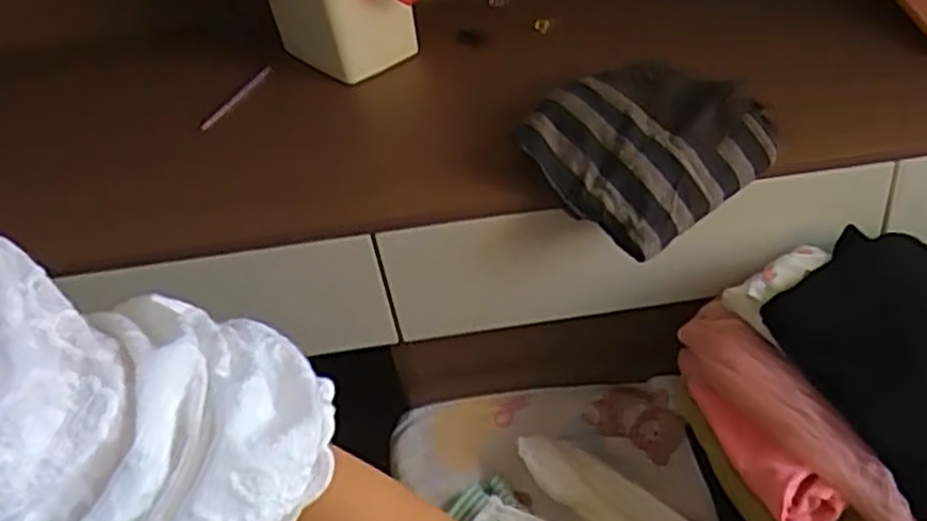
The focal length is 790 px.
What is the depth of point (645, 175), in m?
0.848
